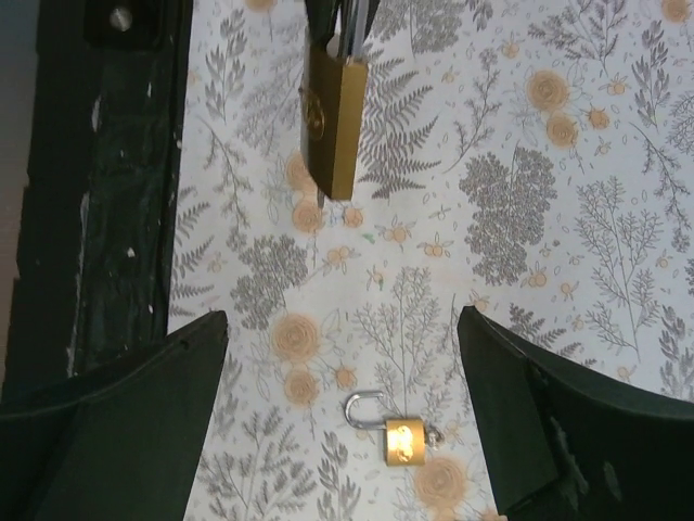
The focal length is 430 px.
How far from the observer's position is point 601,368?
0.37 m

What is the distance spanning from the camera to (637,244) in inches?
15.18

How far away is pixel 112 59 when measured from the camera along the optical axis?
385 mm

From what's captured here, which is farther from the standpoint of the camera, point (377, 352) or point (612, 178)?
point (612, 178)

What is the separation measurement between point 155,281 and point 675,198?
478 mm

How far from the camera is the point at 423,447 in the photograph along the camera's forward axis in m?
0.35

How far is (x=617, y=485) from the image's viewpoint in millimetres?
64

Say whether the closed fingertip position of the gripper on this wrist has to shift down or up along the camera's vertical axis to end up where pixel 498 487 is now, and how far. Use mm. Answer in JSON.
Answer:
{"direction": "down", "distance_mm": 40}

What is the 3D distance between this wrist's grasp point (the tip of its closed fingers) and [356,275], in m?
0.22

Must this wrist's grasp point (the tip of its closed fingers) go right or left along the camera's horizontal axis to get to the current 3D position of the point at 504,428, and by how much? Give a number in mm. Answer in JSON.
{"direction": "right", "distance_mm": 41}

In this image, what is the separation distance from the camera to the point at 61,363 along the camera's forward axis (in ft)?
1.16

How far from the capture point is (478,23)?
15.87 inches

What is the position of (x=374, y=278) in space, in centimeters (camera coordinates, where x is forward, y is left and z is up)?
(37.2, -2.4, -1.1)

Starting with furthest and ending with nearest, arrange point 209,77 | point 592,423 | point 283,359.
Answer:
point 209,77, point 283,359, point 592,423

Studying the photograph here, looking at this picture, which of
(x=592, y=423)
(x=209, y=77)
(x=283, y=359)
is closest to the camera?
(x=592, y=423)

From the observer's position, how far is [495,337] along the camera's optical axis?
11.5 cm

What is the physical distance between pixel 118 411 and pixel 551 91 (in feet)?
1.45

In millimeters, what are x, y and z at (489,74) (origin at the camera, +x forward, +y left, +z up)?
(398, -134, 179)

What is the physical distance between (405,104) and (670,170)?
25.7cm

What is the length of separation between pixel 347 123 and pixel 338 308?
0.24 metres

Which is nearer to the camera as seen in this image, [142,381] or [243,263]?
[142,381]

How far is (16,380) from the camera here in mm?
350

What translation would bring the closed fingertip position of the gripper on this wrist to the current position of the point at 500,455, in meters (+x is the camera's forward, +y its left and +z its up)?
(-0.039, -0.041, -0.030)

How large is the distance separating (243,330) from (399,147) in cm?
21.3

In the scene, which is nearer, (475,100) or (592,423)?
(592,423)

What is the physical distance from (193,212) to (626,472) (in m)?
0.36

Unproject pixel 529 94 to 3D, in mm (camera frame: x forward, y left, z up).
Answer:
(397, -171, 160)
